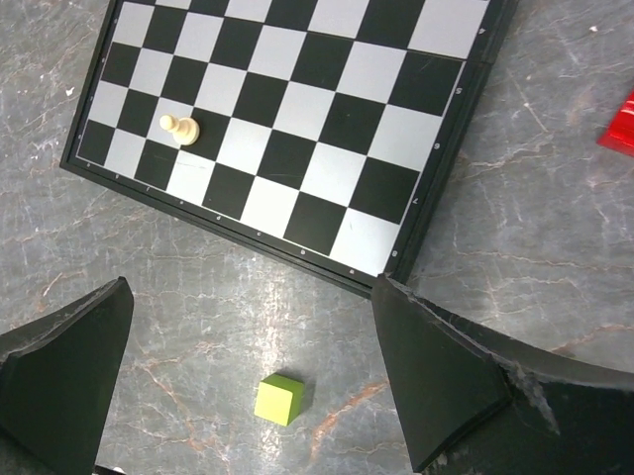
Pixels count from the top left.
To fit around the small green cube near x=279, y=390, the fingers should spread 3 cm.
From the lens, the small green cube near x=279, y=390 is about 29 cm away.
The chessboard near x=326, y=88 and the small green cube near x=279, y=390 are 21 cm apart.
